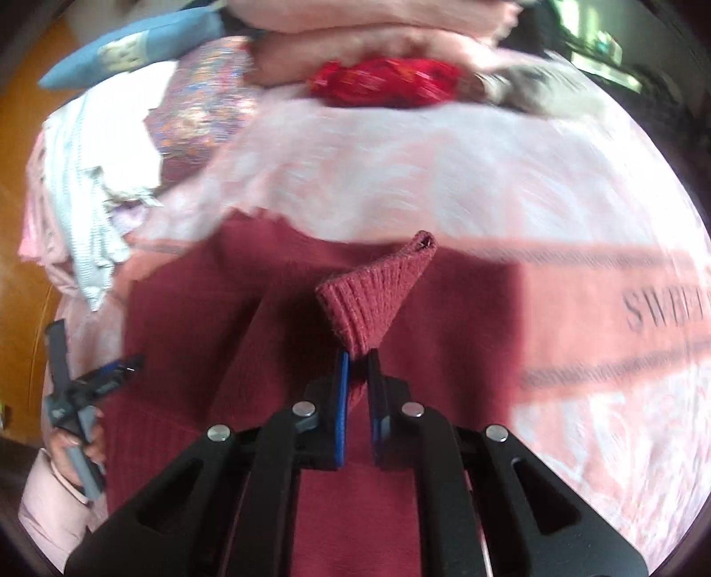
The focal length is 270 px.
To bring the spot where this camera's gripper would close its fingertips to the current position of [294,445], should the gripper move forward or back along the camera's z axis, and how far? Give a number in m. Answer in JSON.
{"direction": "back", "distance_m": 0.064}

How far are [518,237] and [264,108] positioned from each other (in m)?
0.56

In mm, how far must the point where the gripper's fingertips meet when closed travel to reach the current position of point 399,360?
61

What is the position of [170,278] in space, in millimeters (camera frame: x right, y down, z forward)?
(-230, -16, 281)

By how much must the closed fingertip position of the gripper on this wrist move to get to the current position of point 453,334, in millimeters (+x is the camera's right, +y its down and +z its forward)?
(64, -7, 46)

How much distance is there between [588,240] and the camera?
19.6 centimetres

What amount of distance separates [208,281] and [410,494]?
0.881ft

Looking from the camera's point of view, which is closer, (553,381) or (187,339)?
(553,381)

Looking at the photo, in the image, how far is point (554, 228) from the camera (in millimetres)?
211

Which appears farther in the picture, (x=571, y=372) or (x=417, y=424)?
(x=571, y=372)

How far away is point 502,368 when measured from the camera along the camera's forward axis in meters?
0.15

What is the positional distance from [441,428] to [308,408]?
0.134ft

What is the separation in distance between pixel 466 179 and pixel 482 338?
0.18m

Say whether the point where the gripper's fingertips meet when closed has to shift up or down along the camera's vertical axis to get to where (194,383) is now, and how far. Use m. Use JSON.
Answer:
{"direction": "down", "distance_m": 0.051}

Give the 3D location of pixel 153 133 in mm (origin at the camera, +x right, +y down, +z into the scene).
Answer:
(-334, -260, 299)

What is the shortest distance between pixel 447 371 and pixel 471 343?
0.02 m

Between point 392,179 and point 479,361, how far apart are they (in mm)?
212

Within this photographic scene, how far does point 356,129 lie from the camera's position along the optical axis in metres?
0.35

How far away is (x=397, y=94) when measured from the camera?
354 mm

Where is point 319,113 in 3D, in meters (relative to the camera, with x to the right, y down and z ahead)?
(-0.064, -0.307, 0.397)

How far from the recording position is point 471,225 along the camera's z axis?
0.23 m

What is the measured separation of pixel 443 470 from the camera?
0.05m

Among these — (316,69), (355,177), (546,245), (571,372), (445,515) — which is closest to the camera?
(445,515)

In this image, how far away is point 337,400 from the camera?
0.280 ft

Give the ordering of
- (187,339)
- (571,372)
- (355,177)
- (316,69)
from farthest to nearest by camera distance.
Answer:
(316,69)
(355,177)
(187,339)
(571,372)

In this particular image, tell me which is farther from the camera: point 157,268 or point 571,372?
point 157,268

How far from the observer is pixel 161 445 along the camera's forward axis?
0.20m
